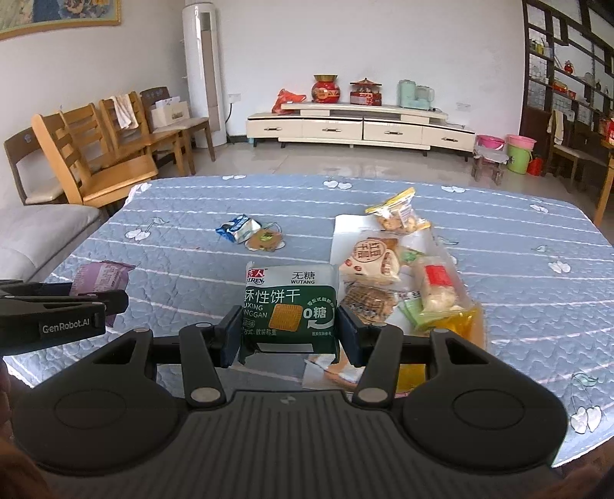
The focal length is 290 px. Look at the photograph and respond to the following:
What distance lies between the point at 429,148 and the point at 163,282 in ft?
8.684

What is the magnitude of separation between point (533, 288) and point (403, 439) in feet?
1.452

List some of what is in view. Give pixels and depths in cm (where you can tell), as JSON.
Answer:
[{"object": "white sheet", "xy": [345, 227]}, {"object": "green biscuit pack", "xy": [290, 303], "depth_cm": 12.2}, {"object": "brown packet", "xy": [265, 241], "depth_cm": 45.3}, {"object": "blue packet", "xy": [238, 227]}]

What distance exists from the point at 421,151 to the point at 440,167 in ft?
1.296

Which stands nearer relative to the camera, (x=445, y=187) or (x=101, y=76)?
(x=445, y=187)

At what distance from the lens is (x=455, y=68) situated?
202.9 centimetres

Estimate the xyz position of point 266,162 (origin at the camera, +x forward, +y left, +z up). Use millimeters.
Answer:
(2371, 283, 734)

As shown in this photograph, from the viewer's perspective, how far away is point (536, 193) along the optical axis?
1.760m

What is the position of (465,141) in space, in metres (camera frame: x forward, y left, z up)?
(2.265, -1.579, 1.011)

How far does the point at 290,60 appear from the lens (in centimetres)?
236.4

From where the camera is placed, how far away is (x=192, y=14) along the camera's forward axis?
1.951 meters

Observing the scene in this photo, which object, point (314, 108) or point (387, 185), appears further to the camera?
point (314, 108)

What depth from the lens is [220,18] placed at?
2.173 meters

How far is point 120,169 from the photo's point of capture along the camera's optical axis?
44.37 inches

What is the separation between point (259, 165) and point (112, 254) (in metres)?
1.971

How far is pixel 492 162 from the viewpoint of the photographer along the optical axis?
6.204ft

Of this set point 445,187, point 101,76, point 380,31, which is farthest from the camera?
point 380,31

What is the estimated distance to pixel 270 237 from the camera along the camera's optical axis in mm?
465
